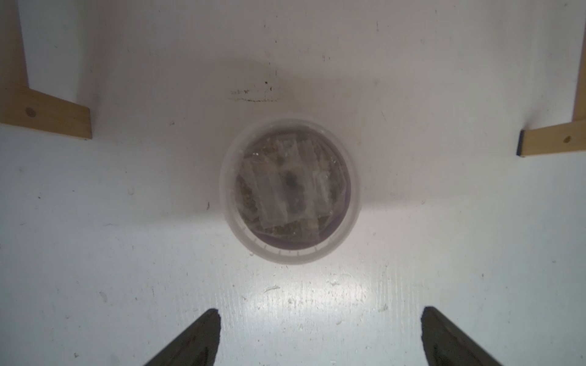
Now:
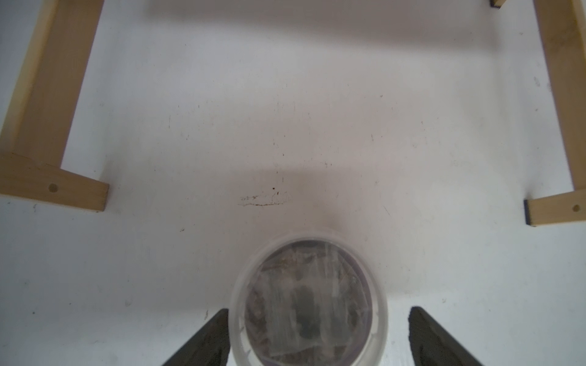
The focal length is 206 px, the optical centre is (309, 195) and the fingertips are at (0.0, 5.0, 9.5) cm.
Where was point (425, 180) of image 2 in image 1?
[426, 91]
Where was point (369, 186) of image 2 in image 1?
[367, 88]
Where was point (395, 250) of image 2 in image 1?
[385, 156]
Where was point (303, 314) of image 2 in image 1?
[289, 194]
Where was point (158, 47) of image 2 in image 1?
out of view
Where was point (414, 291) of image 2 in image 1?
[398, 193]
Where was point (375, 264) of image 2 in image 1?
[364, 165]
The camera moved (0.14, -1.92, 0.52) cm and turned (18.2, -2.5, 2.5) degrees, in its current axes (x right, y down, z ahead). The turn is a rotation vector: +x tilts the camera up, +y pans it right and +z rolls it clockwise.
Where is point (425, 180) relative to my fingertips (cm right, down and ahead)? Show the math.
Same point in image 1: (426, 91)
Lens distortion: small, but non-square pixels can throw off triangulation
Depth by eye ≈ 16.3 cm
Right of the camera = (x − centre x) × depth / focal length = (425 − 309) × 16.3 / 206 = 9.2 cm
Down from the camera = (y − centre y) × depth / focal length = (180 − 195) × 16.3 / 206 = -1.2 cm
Offset = (right, down, depth) − fingertips = (9.2, -1.2, 16.3) − (0.0, 5.0, 9.5) = (9.2, -6.2, 6.8) cm
Is that point where the fingertips would close? no
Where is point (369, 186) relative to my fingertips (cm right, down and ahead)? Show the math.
Same point in image 1: (367, 88)
Lens distortion: small, but non-square pixels can throw off triangulation
Depth by eye ≈ 15.9 cm
Right of the camera = (x − centre x) × depth / focal length = (369 − 309) × 15.9 / 206 = 4.6 cm
Down from the camera = (y − centre y) × depth / focal length = (186 − 195) × 15.9 / 206 = -0.7 cm
Offset = (right, down, depth) − fingertips = (4.6, -0.7, 15.9) − (0.0, 5.0, 9.5) = (4.6, -5.7, 6.4) cm
Is that point where the fingertips would close? no
